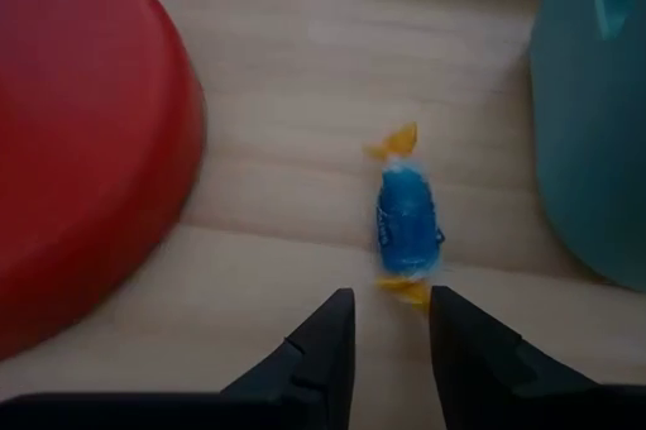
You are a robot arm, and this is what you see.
### What's the lateral misalignment of the teal bin seen at (x=645, y=139) relative to the jaws?
53 mm to the right

### Determine the axial distance between the fingertips and the blue sweet seen at (x=408, y=230).
approximately 18 mm

### If I want the jaws centered on the blue sweet seen at (x=408, y=230) vertically in the wrist view, how far up or down do I go?
13 mm up

### how much up/down does the arm need to go, in the gripper's own frame, to face the teal bin seen at (x=645, y=139) straight on
43 mm up

